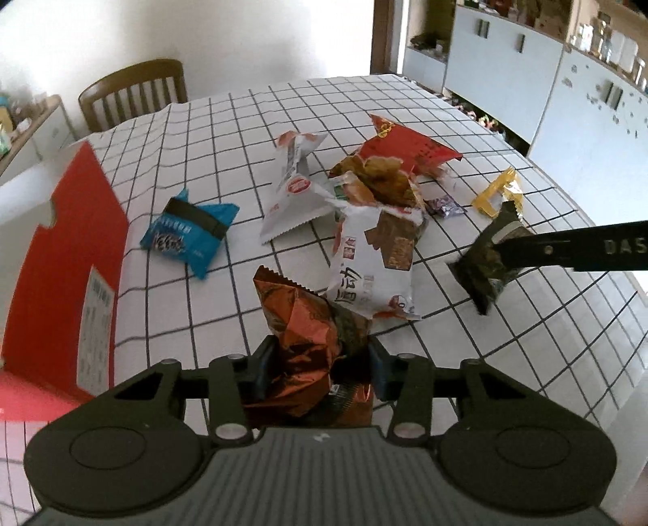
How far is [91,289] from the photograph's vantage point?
0.177 metres

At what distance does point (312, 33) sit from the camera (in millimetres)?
918

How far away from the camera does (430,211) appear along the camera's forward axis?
27.6 centimetres

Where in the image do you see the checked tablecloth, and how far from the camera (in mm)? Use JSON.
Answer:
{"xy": [226, 121], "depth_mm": 402}

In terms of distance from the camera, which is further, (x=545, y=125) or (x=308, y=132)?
(x=545, y=125)

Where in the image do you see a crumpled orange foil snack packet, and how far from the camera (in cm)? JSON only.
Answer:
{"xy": [299, 323], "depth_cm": 12.6}

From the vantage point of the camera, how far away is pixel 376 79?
0.525 metres

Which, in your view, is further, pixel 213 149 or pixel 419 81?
pixel 419 81

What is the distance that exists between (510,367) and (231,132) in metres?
0.419

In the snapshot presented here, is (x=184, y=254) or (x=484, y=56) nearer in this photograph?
(x=184, y=254)

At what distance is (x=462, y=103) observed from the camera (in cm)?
203.7

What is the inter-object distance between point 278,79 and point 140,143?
87.1 cm

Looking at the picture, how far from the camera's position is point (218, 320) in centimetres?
20.8

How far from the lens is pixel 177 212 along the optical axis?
22.4cm

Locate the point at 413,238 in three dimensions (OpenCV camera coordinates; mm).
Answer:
(65, -21, 203)

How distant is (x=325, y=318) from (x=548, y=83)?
211.6cm

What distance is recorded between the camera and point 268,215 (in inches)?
10.02

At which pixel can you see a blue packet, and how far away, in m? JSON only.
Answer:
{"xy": [190, 230], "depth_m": 0.220}

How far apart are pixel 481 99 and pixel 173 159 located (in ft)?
7.712

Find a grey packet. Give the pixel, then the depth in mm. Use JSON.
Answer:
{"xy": [295, 194], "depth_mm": 237}

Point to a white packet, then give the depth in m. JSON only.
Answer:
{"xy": [372, 259], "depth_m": 0.199}

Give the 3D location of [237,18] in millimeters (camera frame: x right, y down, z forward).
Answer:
(-295, -900, 776)
